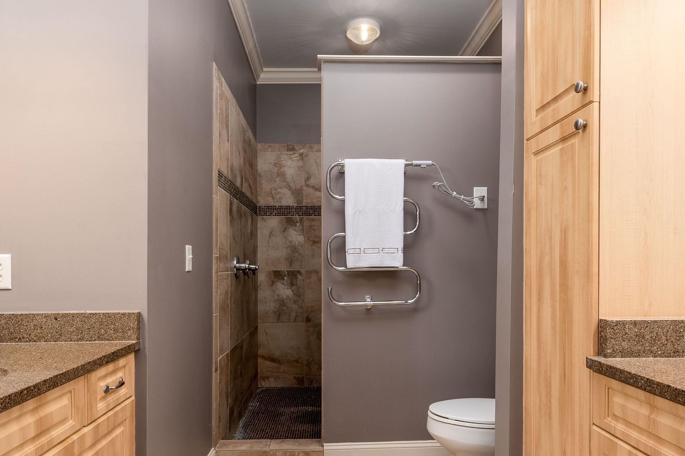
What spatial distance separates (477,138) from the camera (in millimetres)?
2518

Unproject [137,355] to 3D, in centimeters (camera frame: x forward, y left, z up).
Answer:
(144, 65, -41)

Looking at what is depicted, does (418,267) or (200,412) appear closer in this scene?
(200,412)

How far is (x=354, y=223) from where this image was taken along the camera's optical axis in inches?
93.3

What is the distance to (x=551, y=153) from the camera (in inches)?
53.5

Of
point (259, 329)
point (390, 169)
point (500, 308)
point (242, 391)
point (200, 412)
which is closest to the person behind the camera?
point (500, 308)

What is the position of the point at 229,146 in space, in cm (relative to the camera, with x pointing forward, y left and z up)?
(275, 65, 46)

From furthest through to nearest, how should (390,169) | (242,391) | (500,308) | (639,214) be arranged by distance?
1. (242,391)
2. (390,169)
3. (500,308)
4. (639,214)

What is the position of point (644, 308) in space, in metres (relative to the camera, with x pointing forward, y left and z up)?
(1.12, -0.74, -0.20)

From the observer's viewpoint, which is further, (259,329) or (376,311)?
(259,329)

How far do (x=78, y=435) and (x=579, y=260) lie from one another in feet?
4.32

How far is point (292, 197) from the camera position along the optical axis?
3837 millimetres

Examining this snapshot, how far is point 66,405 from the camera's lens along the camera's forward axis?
105cm

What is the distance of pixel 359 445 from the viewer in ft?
7.69

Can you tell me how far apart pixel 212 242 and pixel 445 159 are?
50.4 inches

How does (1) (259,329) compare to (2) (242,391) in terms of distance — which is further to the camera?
(1) (259,329)

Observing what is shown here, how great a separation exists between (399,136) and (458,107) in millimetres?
349

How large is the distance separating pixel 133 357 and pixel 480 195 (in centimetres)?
182

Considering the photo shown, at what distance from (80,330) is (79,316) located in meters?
0.04

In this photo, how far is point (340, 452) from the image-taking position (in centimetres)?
233

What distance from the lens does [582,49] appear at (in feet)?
3.98

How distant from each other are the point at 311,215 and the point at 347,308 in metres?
1.54

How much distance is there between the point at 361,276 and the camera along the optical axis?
2.43 m
